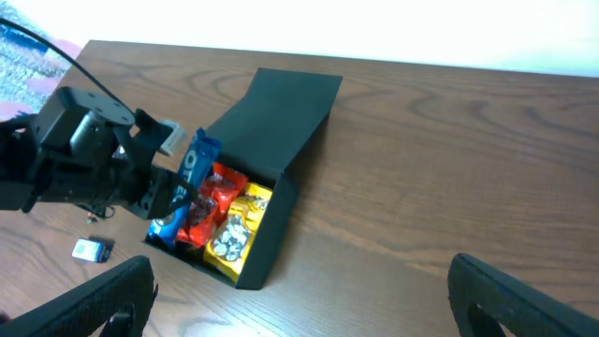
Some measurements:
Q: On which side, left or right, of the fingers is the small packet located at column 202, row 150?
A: left
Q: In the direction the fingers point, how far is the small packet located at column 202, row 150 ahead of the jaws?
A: 359 mm
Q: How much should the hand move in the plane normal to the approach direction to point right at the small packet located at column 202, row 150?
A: 146 mm to the left and 98 mm down
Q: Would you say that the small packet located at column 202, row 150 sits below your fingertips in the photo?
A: no
